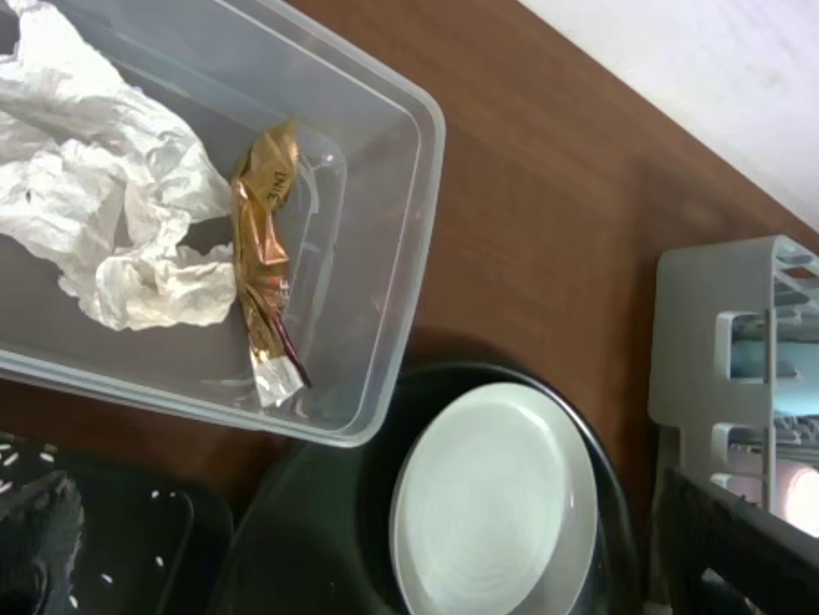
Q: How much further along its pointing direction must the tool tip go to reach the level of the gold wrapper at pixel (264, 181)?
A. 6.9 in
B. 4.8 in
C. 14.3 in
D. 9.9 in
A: D
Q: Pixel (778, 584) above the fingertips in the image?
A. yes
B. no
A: B
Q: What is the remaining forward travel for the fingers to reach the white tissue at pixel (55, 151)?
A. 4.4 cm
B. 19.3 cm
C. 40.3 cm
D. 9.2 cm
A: B
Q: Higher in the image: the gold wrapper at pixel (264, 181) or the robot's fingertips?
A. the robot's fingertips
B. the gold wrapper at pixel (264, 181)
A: B
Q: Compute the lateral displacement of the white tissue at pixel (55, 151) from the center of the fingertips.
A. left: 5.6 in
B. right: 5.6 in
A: A
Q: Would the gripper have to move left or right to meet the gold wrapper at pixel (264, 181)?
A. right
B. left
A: B
